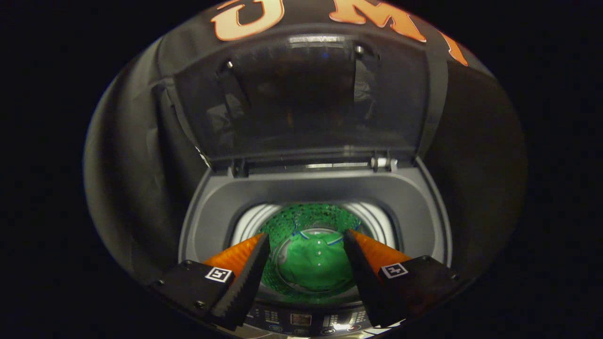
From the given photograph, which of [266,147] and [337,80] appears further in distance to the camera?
[266,147]

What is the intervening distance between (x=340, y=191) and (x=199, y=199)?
210 millimetres

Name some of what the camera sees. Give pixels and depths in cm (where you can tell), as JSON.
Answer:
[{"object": "lid hinge", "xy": [384, 163], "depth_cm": 18.9}, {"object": "top-loading washing machine", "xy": [414, 202], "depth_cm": 16.6}, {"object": "green shirt", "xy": [315, 263]}, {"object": "drum", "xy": [254, 219], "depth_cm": 23.6}]

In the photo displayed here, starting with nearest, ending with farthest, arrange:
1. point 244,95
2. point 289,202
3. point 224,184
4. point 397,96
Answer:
point 397,96 < point 244,95 < point 224,184 < point 289,202

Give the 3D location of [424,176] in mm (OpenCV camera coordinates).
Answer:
(168, 1, 171)

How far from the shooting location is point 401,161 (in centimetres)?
19.3

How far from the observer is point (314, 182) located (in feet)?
0.68

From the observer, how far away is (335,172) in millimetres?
201

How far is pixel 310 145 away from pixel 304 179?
2.33 inches

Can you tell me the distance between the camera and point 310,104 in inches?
7.10

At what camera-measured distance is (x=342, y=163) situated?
8.23 inches

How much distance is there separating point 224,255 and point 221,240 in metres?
0.12

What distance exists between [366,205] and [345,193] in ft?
0.15

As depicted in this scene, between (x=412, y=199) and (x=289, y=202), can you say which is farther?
(x=289, y=202)

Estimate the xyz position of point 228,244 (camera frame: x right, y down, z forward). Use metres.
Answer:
(-0.123, 0.125, 0.200)

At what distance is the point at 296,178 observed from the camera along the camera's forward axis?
0.20 meters

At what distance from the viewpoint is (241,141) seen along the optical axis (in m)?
0.22

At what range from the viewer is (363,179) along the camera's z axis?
19.6 cm
